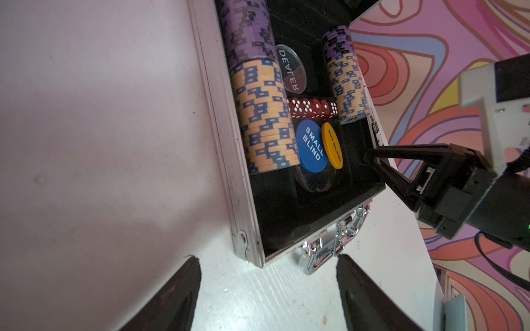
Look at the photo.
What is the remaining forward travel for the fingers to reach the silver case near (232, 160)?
0.043 meters
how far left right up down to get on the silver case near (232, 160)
Left: 0.021 meters, up: 0.037 meters
